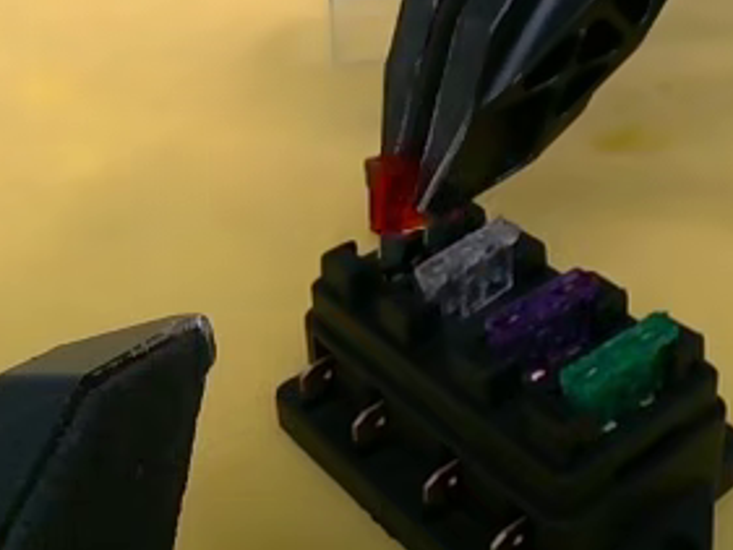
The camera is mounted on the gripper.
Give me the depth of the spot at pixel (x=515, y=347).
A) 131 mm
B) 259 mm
A)
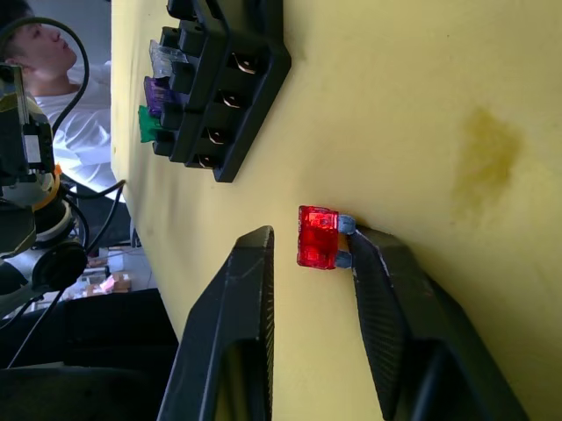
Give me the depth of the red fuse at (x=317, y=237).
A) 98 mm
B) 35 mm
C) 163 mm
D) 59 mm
A)
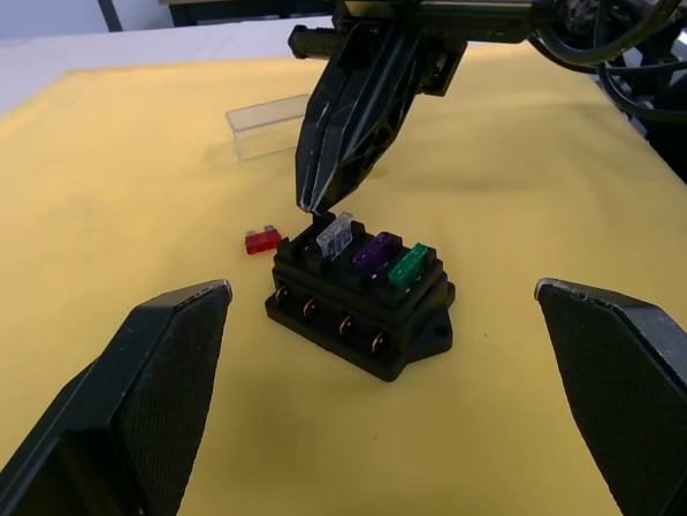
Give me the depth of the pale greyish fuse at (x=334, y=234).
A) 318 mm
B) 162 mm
B)
